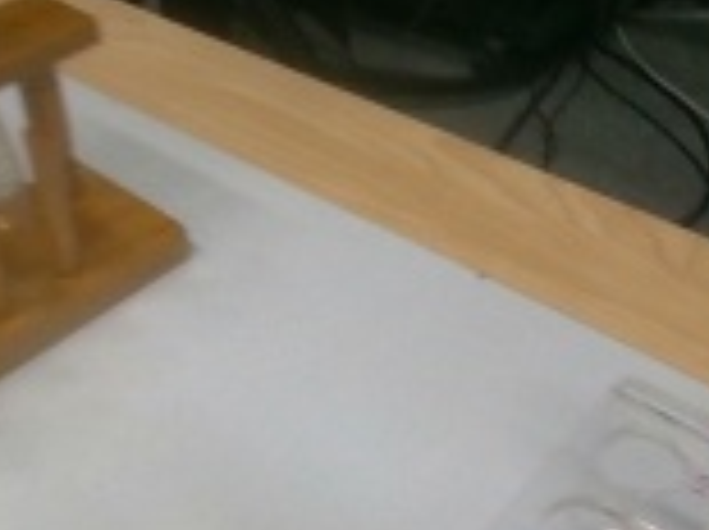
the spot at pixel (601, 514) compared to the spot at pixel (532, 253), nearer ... the spot at pixel (601, 514)
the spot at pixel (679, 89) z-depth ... 169.5 centimeters
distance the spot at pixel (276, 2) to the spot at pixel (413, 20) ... 21.8 centimeters
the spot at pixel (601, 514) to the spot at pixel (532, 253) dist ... 14.5 centimeters
